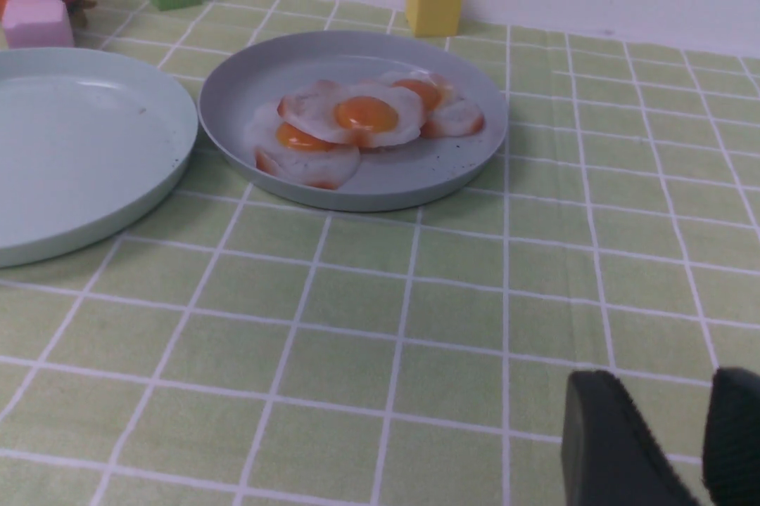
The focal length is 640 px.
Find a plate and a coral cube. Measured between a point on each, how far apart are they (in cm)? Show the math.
Plate: at (408, 176), depth ≈ 36.7 cm
Coral cube: at (45, 22), depth ≈ 39.6 cm
Difference in the image plane ≈ 24.6 cm
Depth difference = 39.6 - 36.7 = 2.9 cm
Distance = √(difference in the image plane² + depth difference²) = √(24.6² + 2.9²) = 24.8 cm
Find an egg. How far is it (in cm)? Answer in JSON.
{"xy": [295, 157], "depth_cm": 36.3}
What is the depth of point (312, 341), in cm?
28.0
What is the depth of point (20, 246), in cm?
28.2
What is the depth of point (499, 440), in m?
0.252
